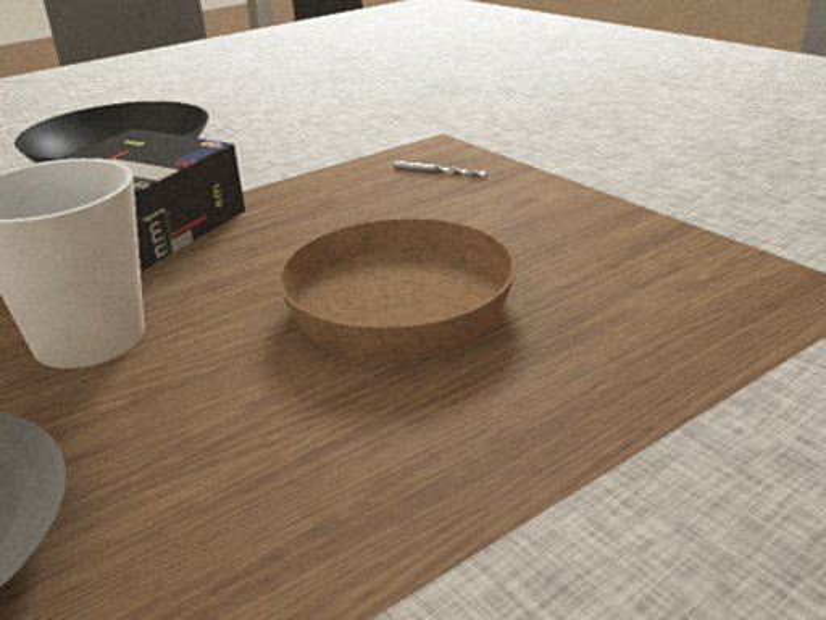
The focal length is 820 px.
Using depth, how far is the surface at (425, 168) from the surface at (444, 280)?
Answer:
20 centimeters
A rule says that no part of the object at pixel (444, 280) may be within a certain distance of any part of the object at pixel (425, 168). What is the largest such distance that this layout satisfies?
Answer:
14 centimeters
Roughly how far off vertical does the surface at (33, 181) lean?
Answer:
8°
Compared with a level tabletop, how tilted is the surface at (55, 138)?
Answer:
44°
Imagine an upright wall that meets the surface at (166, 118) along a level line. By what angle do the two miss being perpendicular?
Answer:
45°
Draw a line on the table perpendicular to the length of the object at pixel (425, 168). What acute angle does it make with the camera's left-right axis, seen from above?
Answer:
65°
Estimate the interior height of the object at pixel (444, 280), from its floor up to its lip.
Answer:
2 centimeters
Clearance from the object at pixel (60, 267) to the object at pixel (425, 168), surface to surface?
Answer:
27 centimeters
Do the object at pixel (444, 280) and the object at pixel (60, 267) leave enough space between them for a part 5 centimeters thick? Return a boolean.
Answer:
True
